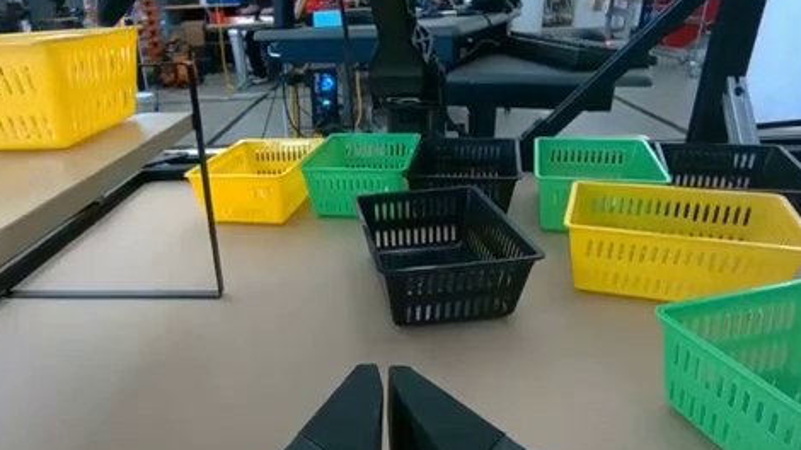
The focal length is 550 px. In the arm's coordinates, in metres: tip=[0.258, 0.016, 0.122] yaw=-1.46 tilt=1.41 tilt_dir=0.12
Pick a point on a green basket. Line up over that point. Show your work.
Green basket: at (769, 346)
Spot straight below the gripper: below the image
Gap right in the image ≈ 0.234 m
Gap up in the image ≈ 0.175 m
Image right, in the arm's axes = (cos(yaw), sin(yaw)) = (cos(-1.46), sin(-1.46)) = (0.111, -0.994)
Image up, in the arm's axes = (-sin(yaw), cos(yaw)) = (0.994, 0.111)
Move = gap right * image right + gap up * image up = 0.234 * (0.111, -0.994) + 0.175 * (0.994, 0.111) = (0.200, -0.213) m
Goal = tip + move = (0.258, 0.016) + (0.200, -0.213) = (0.458, -0.197) m
Distance to move = sqrt(0.200^2 + (-0.213)^2) = 0.292 m
Lined up before moving (within 0.02 m)? 0.292 >= 0.02, so no
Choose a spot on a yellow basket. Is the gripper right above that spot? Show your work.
Yellow basket: at (672, 244)
Spot straight below the gripper: below the image
Gap right in the image ≈ 0.217 m
Gap up in the image ≈ 0.263 m
Image right, in the arm's axes = (cos(yaw), sin(yaw)) = (cos(-1.46), sin(-1.46)) = (0.111, -0.994)
Image up, in the arm's axes = (-sin(yaw), cos(yaw)) = (0.994, 0.111)
Move = gap right * image right + gap up * image up = 0.217 * (0.111, -0.994) + 0.263 * (0.994, 0.111) = (0.286, -0.187) m
Goal = tip + move = (0.258, 0.016) + (0.286, -0.187) = (0.544, -0.171) m
Distance to move = sqrt(0.286^2 + (-0.187)^2) = 0.342 m
Lined up (within 0.02 m)? 0.342 >= 0.02, so no
